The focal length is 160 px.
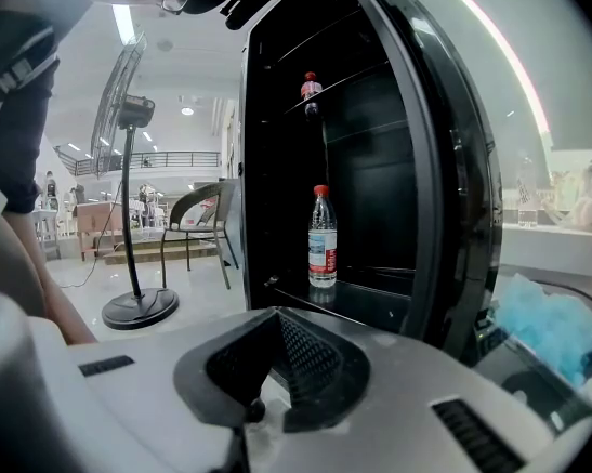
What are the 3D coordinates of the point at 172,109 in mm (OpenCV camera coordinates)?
(-3984, -4219, 3666)

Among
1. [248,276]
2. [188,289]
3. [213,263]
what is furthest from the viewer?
[213,263]

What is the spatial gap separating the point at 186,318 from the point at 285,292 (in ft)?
2.022

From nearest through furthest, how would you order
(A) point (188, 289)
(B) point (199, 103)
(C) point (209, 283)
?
1. (A) point (188, 289)
2. (C) point (209, 283)
3. (B) point (199, 103)

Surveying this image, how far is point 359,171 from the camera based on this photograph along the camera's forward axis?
46.5 centimetres

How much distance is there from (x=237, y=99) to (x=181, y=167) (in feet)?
16.776

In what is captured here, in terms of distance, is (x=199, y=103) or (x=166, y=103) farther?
(x=199, y=103)

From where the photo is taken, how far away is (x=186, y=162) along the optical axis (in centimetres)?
581.7

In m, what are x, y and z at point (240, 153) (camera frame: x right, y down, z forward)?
(-0.126, -0.195, 0.342)

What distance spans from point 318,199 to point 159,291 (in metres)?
1.013

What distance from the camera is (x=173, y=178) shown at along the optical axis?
5.607 m

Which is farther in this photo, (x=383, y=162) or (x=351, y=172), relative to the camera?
(x=351, y=172)

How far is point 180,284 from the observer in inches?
38.72

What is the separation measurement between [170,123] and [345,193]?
7.147 m

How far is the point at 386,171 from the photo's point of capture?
0.412 m

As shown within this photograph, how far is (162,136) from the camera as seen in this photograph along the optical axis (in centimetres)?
454.5

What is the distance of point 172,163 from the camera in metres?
5.474

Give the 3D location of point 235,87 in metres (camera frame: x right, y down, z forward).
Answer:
(-1.031, -2.701, 2.185)

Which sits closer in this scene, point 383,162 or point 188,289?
point 383,162

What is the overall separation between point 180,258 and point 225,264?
0.708 m

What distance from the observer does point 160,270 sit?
123.8 cm

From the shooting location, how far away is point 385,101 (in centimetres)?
36.3

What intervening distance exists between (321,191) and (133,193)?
7042 mm
